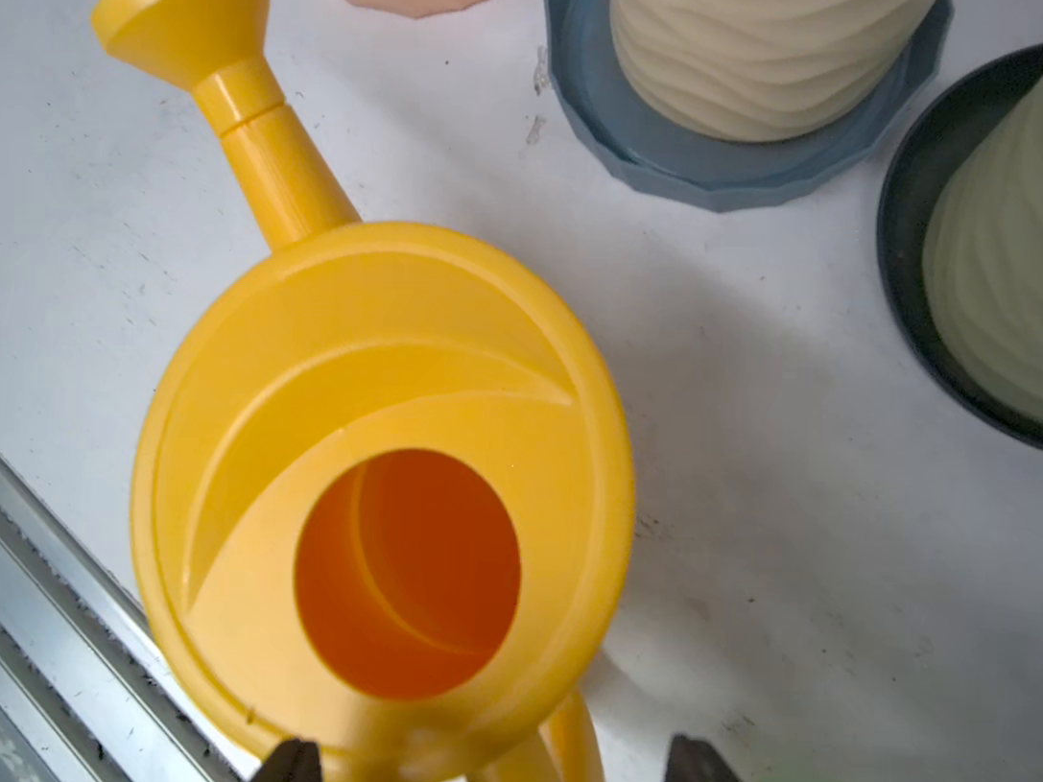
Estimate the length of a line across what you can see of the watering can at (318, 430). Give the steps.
Physical span ≈ 8.5 cm
Edge pixels: (139, 444), (622, 408)
Apparent span = √((622 - 139)² + (444 - 408)²) = 484 px
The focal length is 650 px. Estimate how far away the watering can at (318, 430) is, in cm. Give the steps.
Distance from the camera = focal length × physical span / apparent span = 650 × 8.5 / 484 = 11.4 cm
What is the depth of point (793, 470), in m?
0.216
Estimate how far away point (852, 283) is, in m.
0.223
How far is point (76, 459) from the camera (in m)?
0.264
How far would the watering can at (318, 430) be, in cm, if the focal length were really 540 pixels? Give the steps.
Distance from the camera = focal length × physical span / apparent span = 540 × 8.5 / 484 = 9.5 cm
